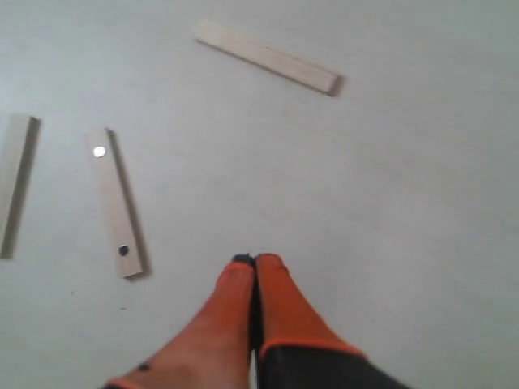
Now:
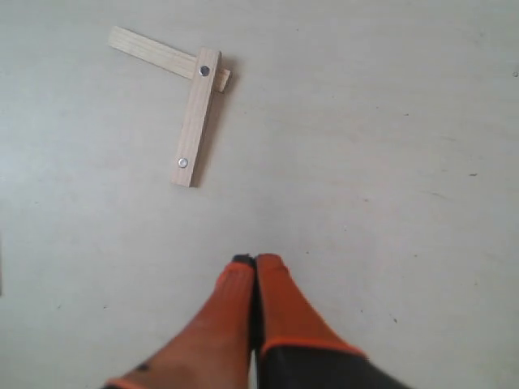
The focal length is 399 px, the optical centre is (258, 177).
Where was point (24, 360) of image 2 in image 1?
[15, 340]
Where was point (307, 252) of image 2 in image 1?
[369, 314]
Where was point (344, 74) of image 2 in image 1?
[462, 126]
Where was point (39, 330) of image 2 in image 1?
[41, 311]
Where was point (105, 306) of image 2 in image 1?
[122, 306]
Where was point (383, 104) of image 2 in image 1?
[499, 172]
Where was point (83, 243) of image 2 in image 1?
[116, 228]
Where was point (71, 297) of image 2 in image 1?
[87, 285]
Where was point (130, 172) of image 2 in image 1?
[190, 165]
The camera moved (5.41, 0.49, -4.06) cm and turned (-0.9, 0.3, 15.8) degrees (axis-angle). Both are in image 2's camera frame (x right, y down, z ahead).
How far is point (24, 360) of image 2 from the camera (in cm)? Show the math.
In image 1: (15, 340)
Lens distortion: small
With the camera's turn undone = (15, 340) rotated by (0.9, -0.3, -15.8) degrees = (67, 393)
Disparity in x = 67 - 24 = 43 px
Pixels from centre = 67 - 258 = -191 px
Depth = (focal length * move right - pixels from centre * move ahead) / disparity = (399 * 5.41 - (-191) * (-4.06)) / 43 = (2158.59 - 775.46) / 43 = 1383.13 / 43 = 32.2 cm
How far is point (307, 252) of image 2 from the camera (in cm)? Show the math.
In image 1: (369, 314)
Lens distortion: small
With the camera's turn undone = (369, 314) rotated by (0.9, -0.3, -15.8) degrees = (398, 272)
Disparity in x = 398 - 307 = 91 px
Pixels from centre = 398 - 258 = 140 px
Depth = (focal length * move right - pixels from centre * move ahead) / disparity = (399 * 5.41 - 140 * (-4.06)) / 91 = (2158.59 - (-568.4)) / 91 = 2726.99 / 91 = 30.0 cm
